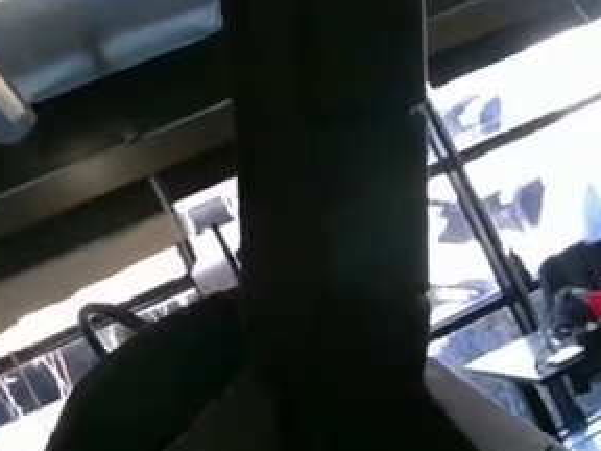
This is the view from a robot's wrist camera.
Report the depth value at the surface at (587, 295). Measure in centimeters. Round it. 264 cm
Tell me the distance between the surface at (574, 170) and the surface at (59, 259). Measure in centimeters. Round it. 297 cm
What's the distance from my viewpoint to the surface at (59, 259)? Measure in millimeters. 3535 mm
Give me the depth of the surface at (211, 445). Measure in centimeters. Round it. 7 cm
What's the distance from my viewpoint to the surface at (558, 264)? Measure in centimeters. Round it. 323 cm
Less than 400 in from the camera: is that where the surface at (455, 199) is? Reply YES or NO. YES
